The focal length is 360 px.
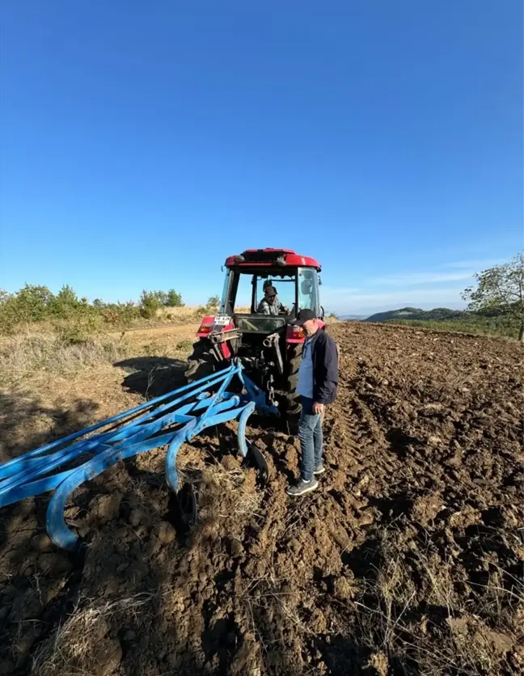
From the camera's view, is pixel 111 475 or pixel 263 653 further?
pixel 111 475

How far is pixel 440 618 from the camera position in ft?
6.31

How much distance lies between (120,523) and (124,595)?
592mm

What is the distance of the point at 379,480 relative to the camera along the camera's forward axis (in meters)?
3.27

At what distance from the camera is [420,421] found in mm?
4398

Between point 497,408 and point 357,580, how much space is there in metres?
3.46

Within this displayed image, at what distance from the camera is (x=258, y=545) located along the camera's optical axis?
243 cm

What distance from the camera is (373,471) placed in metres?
3.41

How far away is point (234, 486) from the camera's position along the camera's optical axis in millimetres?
3020

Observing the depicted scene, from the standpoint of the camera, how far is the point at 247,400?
153 inches

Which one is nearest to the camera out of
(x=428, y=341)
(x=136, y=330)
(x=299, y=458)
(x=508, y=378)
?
(x=299, y=458)

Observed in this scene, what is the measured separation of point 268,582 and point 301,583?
199mm

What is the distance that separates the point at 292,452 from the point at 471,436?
2007 mm

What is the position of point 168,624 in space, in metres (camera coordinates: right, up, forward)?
(-0.50, -1.52, 1.91)

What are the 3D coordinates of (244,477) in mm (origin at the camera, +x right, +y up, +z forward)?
(-151, -1211, 3127)

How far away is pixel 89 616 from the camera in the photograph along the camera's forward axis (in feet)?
6.03

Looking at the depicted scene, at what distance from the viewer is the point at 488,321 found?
15.5 m

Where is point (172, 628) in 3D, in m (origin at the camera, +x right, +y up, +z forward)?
(-0.47, -1.53, 1.90)

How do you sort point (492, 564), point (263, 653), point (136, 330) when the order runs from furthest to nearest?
point (136, 330) > point (492, 564) > point (263, 653)

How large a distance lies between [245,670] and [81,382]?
5.17 meters

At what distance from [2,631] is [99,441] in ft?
3.49

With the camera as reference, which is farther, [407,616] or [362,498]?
[362,498]

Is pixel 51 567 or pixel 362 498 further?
pixel 362 498
